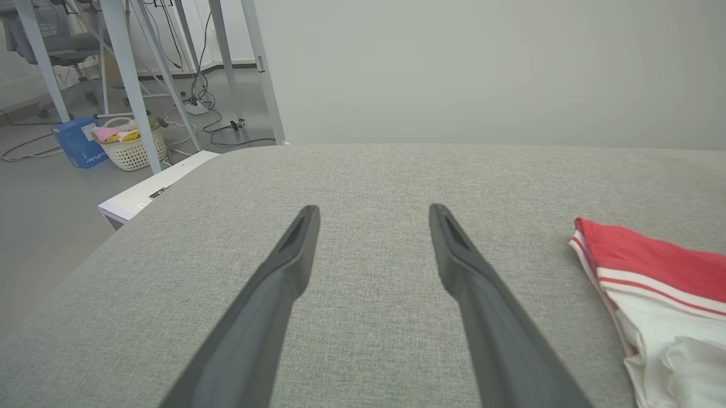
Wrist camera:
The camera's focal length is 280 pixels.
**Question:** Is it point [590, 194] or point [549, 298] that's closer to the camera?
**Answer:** Measured from the camera, the closer of point [590, 194] and point [549, 298] is point [549, 298].

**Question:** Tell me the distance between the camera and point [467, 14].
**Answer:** The distance from the camera to point [467, 14] is 51.5 cm.

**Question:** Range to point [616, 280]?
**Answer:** As far as I can tell, point [616, 280] is 18.8 cm from the camera.

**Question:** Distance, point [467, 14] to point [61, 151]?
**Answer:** The estimated distance from point [61, 151] to point [467, 14] is 226.1 cm.

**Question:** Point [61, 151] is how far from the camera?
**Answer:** The distance from the camera to point [61, 151] is 156.0 cm.

